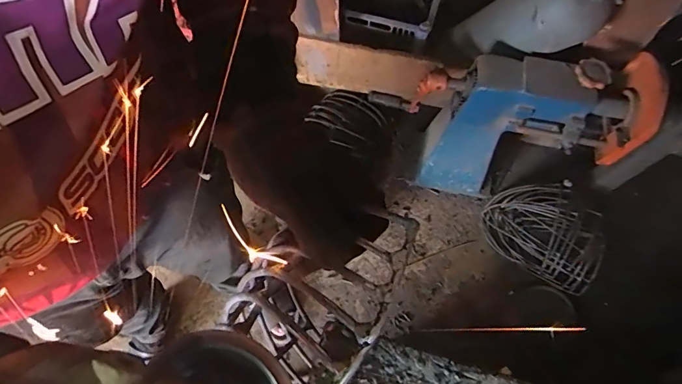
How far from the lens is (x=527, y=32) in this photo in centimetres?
84.9

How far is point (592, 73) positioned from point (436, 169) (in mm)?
435

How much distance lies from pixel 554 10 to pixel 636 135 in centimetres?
31.0

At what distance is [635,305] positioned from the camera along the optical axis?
1083 millimetres

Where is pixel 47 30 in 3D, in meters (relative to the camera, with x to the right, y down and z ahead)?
(-0.132, -0.072, 0.196)

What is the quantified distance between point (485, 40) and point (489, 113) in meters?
0.162

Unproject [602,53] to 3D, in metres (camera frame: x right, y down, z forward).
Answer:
(0.545, -0.289, 0.911)

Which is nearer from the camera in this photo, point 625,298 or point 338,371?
point 338,371

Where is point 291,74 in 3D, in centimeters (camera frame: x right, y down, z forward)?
(-3.7, -8.7, 32.5)

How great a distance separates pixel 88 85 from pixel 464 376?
239mm

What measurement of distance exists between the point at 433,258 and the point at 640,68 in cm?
61.9

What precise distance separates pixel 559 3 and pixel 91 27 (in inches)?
30.84

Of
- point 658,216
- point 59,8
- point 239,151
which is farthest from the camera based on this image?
point 658,216

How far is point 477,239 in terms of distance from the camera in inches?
46.01

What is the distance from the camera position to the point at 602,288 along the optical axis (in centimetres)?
113.8

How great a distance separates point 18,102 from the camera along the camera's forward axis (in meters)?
0.194

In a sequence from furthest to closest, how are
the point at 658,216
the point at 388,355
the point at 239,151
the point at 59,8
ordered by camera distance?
the point at 658,216 → the point at 239,151 → the point at 388,355 → the point at 59,8

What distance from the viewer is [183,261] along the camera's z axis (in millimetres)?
554

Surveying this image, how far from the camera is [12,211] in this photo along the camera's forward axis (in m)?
0.203

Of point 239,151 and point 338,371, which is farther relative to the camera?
point 239,151

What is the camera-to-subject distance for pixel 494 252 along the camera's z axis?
116.3 cm

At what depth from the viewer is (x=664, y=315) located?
104.9 cm

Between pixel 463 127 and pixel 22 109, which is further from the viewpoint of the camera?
pixel 463 127
